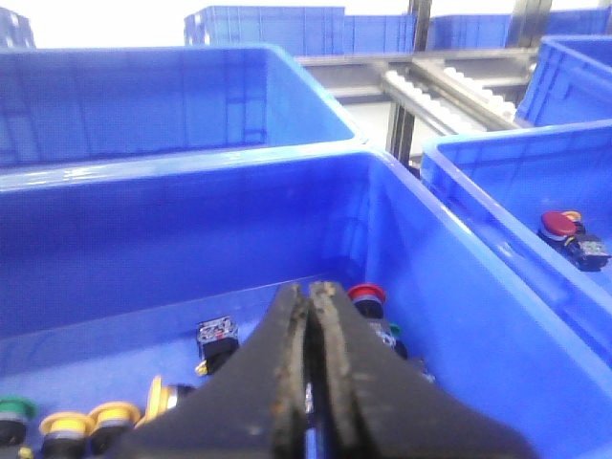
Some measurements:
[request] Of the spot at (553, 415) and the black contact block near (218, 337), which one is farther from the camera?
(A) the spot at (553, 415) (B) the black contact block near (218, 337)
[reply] B
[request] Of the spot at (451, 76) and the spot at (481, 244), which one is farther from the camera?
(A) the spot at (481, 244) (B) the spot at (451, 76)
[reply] B
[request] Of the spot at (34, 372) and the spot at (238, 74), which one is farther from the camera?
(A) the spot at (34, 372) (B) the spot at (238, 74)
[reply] B
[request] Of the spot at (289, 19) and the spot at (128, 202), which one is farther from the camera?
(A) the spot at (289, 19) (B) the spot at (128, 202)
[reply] A
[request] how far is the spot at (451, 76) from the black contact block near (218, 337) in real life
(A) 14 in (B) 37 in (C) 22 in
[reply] B
